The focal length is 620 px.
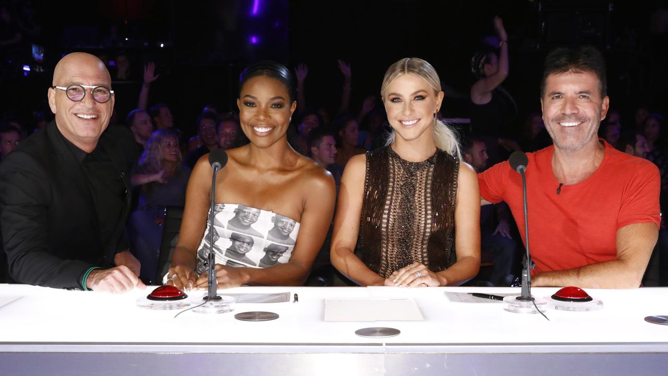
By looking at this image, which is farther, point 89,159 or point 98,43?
point 98,43

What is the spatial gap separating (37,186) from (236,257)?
88 centimetres

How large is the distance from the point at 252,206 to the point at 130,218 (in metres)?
2.05

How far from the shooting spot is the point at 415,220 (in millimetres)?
2822

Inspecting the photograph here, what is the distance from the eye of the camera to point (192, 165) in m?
5.41

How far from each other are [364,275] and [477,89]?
4.03 meters

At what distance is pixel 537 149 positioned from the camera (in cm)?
601

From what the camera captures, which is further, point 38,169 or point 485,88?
point 485,88

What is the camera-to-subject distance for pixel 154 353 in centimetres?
152

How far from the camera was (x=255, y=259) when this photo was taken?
2812 mm

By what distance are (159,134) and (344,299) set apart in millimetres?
3201

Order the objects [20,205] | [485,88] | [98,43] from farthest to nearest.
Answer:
[98,43] → [485,88] → [20,205]

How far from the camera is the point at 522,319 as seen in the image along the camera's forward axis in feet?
5.88

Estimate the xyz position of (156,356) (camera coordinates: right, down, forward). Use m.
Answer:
(-0.43, 0.41, 1.52)

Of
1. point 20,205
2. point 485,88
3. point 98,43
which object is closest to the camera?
point 20,205

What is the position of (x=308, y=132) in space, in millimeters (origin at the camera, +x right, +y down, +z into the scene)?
(-246, -530, 5934)

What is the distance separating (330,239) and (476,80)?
172 inches

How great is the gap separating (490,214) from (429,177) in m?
2.23

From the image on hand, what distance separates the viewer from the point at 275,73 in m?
2.85

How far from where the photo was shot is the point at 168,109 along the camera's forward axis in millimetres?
6594

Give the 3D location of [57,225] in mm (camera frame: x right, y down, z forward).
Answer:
(-1121, 151, 2520)

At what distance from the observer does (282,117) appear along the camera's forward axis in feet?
9.37

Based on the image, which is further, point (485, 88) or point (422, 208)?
point (485, 88)
